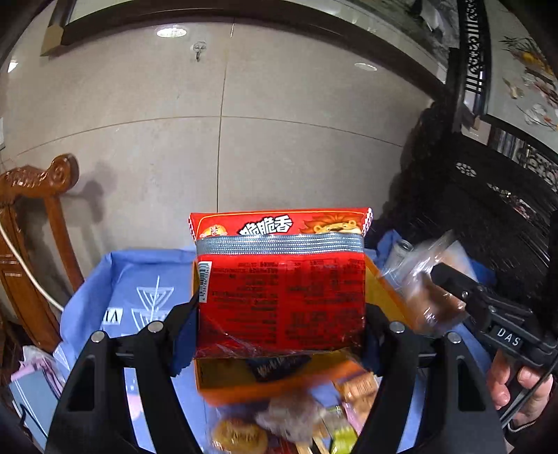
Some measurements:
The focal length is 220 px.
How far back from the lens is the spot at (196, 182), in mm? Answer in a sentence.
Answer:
The estimated depth of the spot at (196, 182) from the camera is 426 mm.
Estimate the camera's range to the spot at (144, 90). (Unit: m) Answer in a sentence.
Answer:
The distance between the lens and the spot at (144, 90) is 0.28 m.
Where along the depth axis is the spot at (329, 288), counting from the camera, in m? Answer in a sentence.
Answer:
The camera sees the spot at (329, 288) at a depth of 0.09 m.
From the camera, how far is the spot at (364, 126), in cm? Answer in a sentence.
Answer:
The camera is separated from the spot at (364, 126) by 46 cm.
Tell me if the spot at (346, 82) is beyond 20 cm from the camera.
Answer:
yes
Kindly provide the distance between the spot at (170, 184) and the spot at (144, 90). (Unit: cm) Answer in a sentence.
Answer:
The spot at (170, 184) and the spot at (144, 90) sit about 21 cm from each other.
